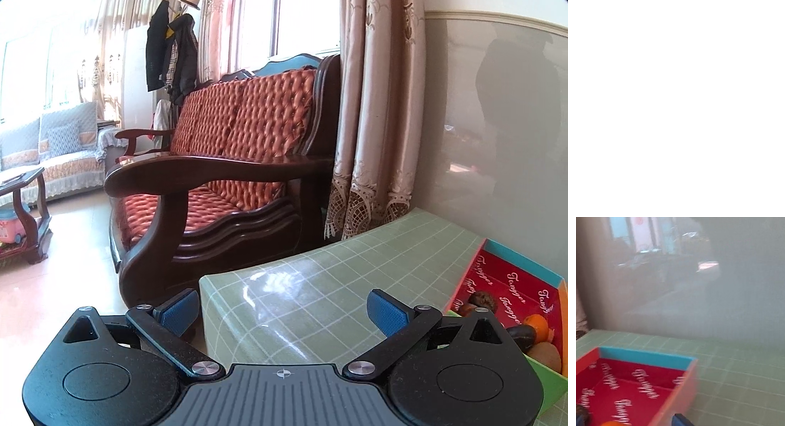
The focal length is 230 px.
Where along the depth axis is the glossy grey wall at x=759, y=276, counting from the camera?
Answer:
The z-distance from the camera to the glossy grey wall at x=759, y=276 is 43.2 cm.
Kindly provide the distance between point x=595, y=370 and the glossy grey wall at x=759, y=276.
Answer:
The estimated distance from the glossy grey wall at x=759, y=276 to point x=595, y=370 is 34.7 cm.
How far do you reckon point x=741, y=422 is from point x=743, y=297?
Answer:
The Euclidean distance from point x=741, y=422 to point x=743, y=297 measures 26.3 cm.
I'm trying to tell which is farther from the camera, point x=586, y=251 or point x=595, y=370.
Answer:
Checking point x=586, y=251 against point x=595, y=370, the farther from the camera turns out to be point x=586, y=251.
Can you tell how far point x=630, y=351 is from the camera?
Answer:
In this image, the depth of point x=630, y=351 is roughly 34.7 cm.
distance camera point x=692, y=361
Answer:
The depth of point x=692, y=361 is 30.2 cm.
Which is the closer of the two, point x=754, y=376 or point x=743, y=297?
Answer:
Comparing point x=754, y=376 with point x=743, y=297, the nearer to the camera is point x=754, y=376.
Say the depth of point x=741, y=422.
Answer:
Point x=741, y=422 is at a depth of 26.7 cm.
